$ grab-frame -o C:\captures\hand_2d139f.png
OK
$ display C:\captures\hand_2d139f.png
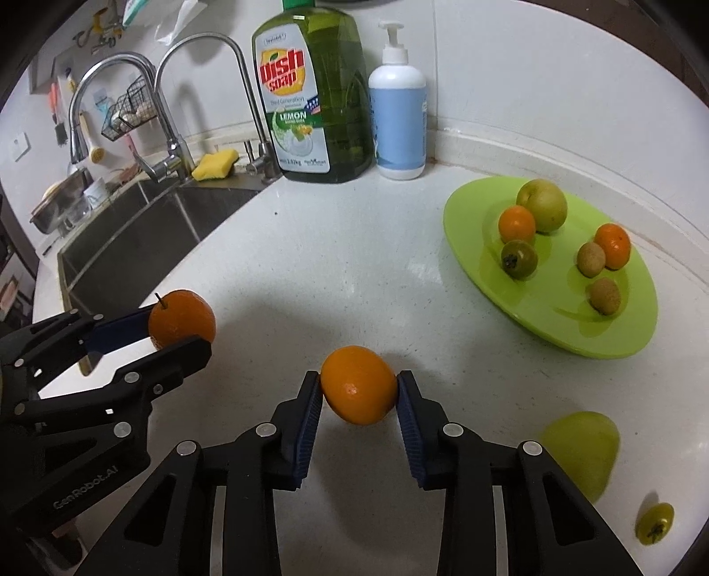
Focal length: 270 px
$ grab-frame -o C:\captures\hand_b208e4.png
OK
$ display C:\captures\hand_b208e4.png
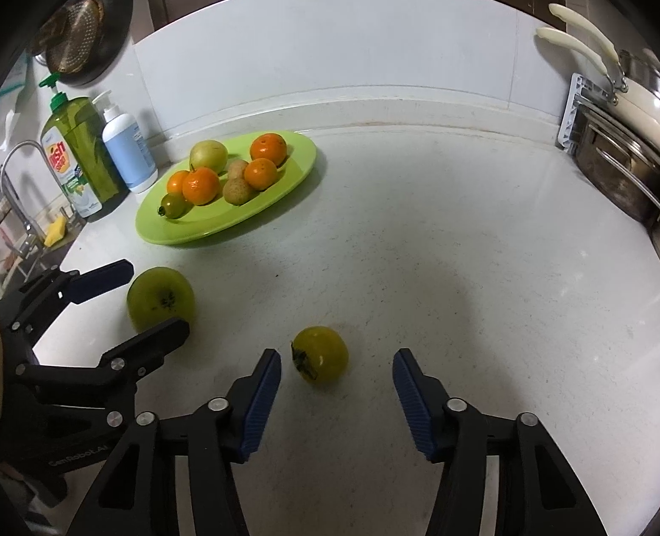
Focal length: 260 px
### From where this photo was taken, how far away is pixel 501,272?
About 161mm

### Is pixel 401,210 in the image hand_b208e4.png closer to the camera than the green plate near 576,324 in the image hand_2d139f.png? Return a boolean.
False

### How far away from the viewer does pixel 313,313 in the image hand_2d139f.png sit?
About 183mm

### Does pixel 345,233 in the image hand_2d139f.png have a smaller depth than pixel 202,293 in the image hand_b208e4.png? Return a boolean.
False

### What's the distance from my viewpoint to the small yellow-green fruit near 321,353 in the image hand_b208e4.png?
About 114mm

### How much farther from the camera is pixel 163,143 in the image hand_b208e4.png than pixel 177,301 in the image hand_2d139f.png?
230mm

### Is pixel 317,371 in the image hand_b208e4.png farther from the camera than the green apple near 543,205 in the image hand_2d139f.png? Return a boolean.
False

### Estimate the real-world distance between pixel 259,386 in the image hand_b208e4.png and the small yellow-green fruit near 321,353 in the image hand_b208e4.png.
About 39mm

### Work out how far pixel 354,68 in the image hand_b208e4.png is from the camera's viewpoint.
About 295mm

